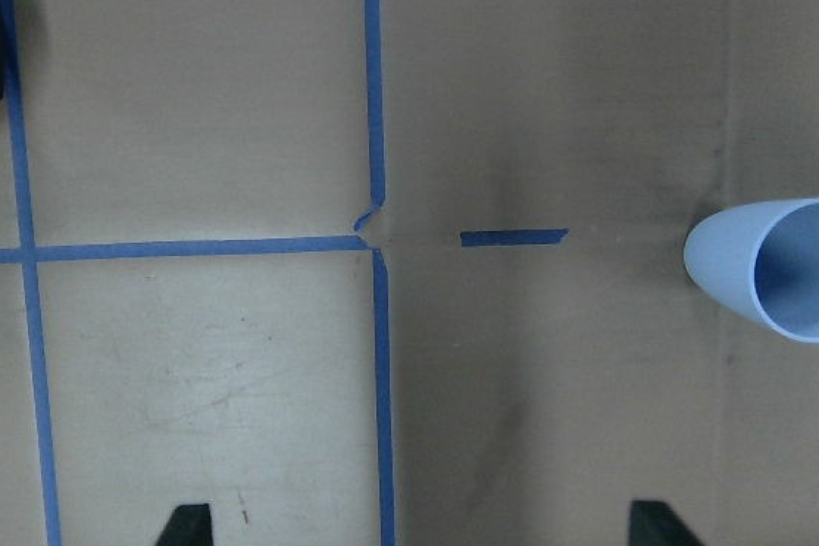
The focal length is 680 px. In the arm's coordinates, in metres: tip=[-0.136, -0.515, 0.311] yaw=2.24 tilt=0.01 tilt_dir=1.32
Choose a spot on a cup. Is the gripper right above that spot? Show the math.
Cup: at (794, 275)
Spot straight below the gripper: (385, 294)
Gap right in the image ≈ 0.263 m
Gap up in the image ≈ 0.014 m
Image right, in the arm's axes = (cos(yaw), sin(yaw)) = (cos(2.24), sin(2.24)) = (-0.620, 0.784)
Image up, in the arm's axes = (-sin(yaw), cos(yaw)) = (-0.784, -0.620)
Move = gap right × image right + gap up × image up = 0.263 × (-0.620, 0.784) + 0.014 × (-0.784, -0.620) = (-0.174, 0.198) m
New position = tip + move = (-0.136, -0.515) + (-0.174, 0.198) = (-0.310, -0.317) m
Distance to move = √((-0.174)² + 0.198²) = 0.264 m
Lined up (within 0.02 m)? 0.264 ≥ 0.02, so no
